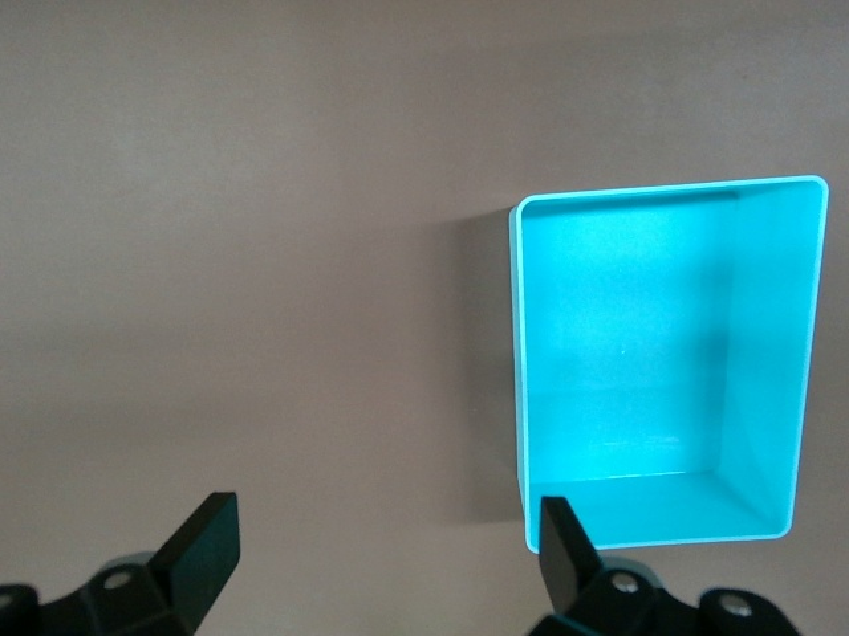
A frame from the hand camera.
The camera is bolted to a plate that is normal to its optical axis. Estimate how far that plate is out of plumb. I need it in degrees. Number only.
77
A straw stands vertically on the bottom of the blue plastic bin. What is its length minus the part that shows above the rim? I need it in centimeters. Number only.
9.8
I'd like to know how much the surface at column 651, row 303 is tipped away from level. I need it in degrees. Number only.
0
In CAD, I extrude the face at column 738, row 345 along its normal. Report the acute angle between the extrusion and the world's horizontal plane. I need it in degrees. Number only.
6
